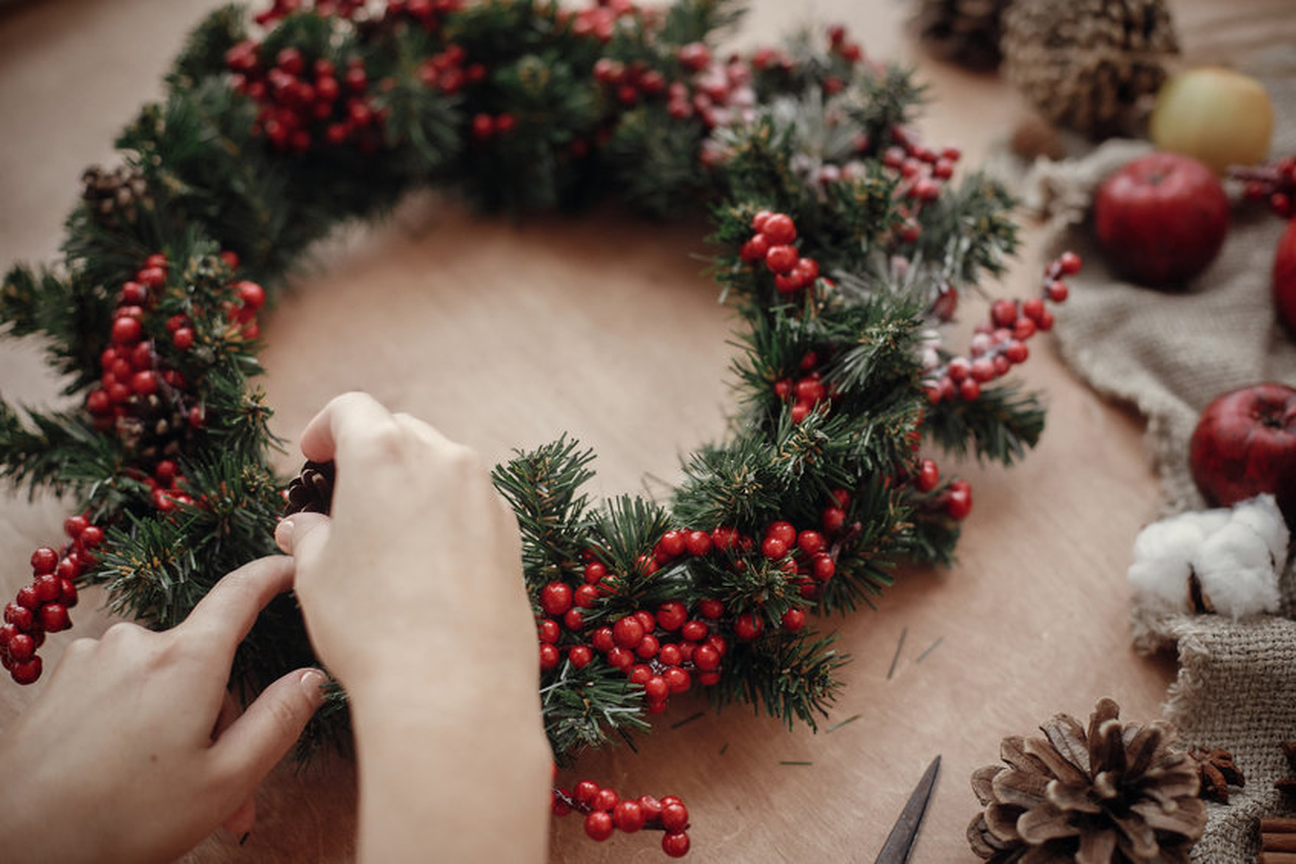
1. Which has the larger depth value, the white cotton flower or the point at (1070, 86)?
Farther: the point at (1070, 86)
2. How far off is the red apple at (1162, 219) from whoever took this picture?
Around 51.9 cm.
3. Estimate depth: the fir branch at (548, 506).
The camera is 39.9 cm from the fir branch at (548, 506).
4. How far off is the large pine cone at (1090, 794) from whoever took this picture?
Around 36.6 cm.
